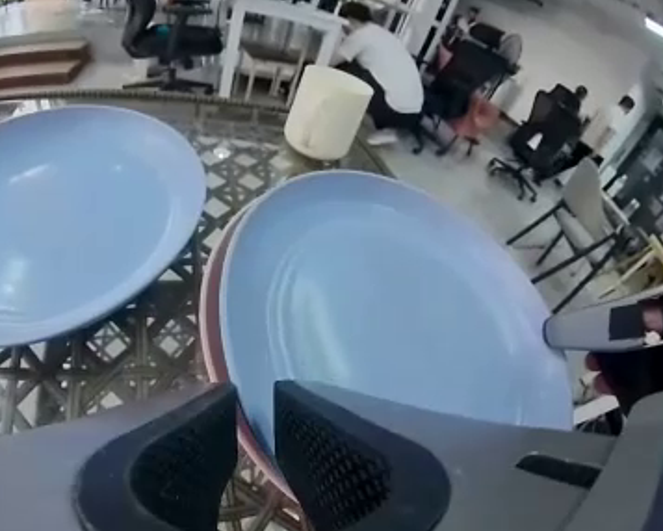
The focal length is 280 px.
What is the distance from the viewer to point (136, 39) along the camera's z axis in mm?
962

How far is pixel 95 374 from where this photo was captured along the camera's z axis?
4.80 inches

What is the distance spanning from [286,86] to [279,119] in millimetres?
2021

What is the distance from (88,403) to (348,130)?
1.124ft

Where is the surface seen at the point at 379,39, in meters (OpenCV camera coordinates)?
(0.370, -1.346, 1.463)

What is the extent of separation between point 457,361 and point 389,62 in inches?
72.78

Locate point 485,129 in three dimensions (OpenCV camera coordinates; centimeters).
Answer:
(153.4, -125.2, 251.6)

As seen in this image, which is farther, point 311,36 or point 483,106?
point 483,106

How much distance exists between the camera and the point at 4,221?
0.124m

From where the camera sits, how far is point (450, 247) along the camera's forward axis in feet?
0.677

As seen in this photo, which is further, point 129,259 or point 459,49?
point 459,49

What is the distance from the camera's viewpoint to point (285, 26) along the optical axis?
5.167ft

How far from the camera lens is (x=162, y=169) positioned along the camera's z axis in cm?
20.0

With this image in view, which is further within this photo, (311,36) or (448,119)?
(448,119)

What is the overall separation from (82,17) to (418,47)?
3.574 meters

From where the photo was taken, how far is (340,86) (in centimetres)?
27.1

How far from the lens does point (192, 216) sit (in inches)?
6.70
